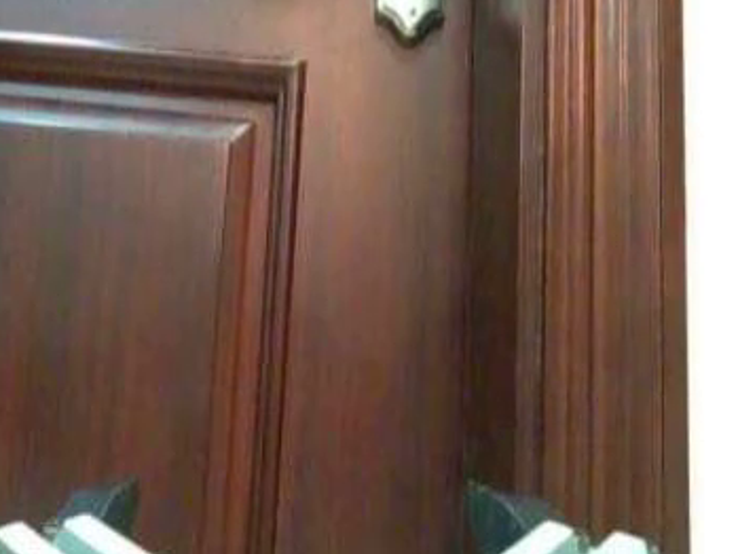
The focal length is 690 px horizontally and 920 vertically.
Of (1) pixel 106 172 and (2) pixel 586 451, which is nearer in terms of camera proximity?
(2) pixel 586 451

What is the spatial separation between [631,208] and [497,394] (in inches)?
3.82

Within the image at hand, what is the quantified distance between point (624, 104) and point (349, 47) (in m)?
0.169

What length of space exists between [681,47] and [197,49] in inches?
10.76

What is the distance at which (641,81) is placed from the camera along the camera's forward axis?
1.200 ft

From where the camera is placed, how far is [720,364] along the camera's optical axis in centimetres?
36.2

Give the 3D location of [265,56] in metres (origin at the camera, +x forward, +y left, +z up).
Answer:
(0.438, 0.068, 0.107)

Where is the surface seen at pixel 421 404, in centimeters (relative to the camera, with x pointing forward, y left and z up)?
(42.7, -2.9, -5.8)

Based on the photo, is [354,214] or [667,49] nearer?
[667,49]

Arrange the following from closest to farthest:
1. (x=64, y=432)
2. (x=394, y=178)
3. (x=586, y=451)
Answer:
1. (x=586, y=451)
2. (x=64, y=432)
3. (x=394, y=178)

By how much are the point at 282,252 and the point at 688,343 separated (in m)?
0.220

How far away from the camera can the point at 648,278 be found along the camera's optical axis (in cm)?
35.3

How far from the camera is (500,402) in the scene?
38.5 cm

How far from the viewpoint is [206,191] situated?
0.423 metres

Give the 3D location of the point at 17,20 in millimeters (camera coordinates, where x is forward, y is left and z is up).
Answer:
(415, 227, 125)

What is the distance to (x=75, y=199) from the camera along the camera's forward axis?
1.345 feet

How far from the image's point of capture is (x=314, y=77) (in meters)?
0.443

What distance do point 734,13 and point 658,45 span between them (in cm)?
5.2

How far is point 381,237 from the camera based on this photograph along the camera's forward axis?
43.7 cm

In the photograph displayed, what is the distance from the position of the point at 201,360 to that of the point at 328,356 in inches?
3.05

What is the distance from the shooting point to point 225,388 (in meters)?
0.412

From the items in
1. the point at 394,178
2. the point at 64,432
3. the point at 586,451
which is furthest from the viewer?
the point at 394,178
